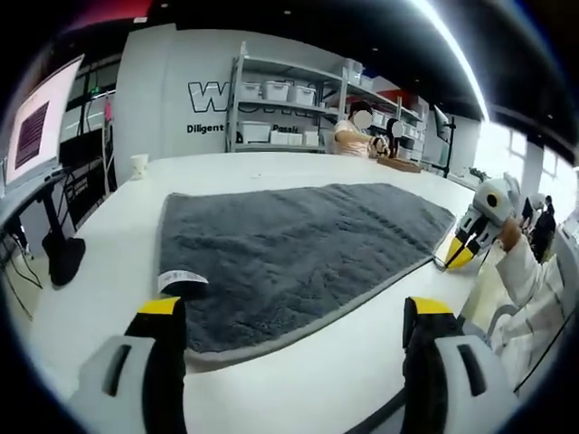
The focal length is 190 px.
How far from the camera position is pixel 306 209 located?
35.9cm

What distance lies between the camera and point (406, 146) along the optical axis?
159.33 inches

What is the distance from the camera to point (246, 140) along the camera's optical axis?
7.503ft

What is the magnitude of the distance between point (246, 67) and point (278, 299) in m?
2.825

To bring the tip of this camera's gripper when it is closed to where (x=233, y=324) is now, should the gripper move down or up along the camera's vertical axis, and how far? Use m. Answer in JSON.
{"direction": "down", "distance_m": 0.038}

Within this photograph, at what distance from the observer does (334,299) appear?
172 millimetres

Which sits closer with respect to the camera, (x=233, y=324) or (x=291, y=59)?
(x=233, y=324)

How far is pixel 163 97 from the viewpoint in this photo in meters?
1.728

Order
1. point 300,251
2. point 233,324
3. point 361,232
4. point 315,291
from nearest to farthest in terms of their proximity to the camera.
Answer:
1. point 233,324
2. point 315,291
3. point 300,251
4. point 361,232

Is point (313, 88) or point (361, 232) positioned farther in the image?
point (313, 88)

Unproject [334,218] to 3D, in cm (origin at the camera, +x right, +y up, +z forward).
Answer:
(7.2, -0.3, 33.5)

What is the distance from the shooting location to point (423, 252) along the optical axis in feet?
0.840

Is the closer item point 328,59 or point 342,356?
point 342,356

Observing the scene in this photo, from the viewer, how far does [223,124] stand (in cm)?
238.3

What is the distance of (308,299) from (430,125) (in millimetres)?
6263

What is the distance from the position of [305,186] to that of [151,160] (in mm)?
2550

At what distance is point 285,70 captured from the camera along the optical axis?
2.084 metres

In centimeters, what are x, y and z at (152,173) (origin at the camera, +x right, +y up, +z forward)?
(-55.1, 17.0, 58.3)

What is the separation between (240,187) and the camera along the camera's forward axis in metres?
0.458

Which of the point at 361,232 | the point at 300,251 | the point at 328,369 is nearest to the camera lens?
the point at 328,369

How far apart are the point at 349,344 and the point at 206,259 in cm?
17.5

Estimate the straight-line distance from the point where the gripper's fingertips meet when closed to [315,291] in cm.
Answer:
6.6

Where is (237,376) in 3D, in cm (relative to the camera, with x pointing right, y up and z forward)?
(-4.0, -11.5, 9.6)

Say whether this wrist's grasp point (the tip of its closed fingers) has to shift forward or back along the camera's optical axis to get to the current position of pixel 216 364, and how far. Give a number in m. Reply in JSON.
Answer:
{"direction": "back", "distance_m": 0.025}

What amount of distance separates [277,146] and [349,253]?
2385 mm

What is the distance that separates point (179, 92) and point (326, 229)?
2812 millimetres

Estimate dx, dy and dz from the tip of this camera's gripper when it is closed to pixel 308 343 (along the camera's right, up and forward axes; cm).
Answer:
(1.5, -5.3, 0.6)
